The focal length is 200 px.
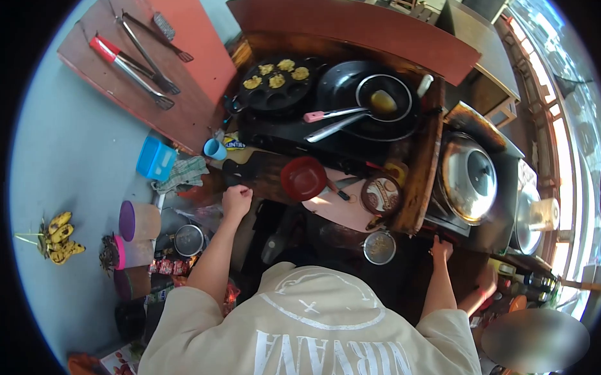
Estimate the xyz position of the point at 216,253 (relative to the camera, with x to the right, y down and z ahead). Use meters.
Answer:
(-0.198, 0.151, 0.416)

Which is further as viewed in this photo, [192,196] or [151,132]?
[192,196]

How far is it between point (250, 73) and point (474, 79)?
1.917m

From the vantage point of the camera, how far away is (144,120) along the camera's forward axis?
41.8cm

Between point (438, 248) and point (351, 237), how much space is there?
376 mm

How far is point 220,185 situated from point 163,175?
16.95 inches

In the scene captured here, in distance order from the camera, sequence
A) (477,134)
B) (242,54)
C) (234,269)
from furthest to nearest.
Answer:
(234,269)
(242,54)
(477,134)

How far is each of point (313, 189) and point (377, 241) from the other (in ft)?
0.952

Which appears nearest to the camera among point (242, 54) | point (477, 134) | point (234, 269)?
point (477, 134)

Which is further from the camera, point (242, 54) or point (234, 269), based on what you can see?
point (234, 269)

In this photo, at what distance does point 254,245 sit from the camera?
124.8 cm

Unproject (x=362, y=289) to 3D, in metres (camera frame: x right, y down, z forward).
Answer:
(0.132, 0.221, 0.375)

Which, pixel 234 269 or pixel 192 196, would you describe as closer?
pixel 192 196

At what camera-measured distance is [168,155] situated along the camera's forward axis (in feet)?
1.918

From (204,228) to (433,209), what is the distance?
105.5 cm

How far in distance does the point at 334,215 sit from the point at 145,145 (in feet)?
2.425

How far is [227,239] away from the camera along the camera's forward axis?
18.25 inches

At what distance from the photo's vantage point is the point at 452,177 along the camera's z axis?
0.489 meters

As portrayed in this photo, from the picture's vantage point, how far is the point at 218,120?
76.3 cm

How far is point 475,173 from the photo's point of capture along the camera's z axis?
424 millimetres

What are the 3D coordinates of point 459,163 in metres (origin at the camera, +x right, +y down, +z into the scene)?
(0.517, -0.087, 0.492)

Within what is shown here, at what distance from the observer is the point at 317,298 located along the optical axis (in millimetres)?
301

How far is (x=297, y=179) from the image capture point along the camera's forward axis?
715 millimetres
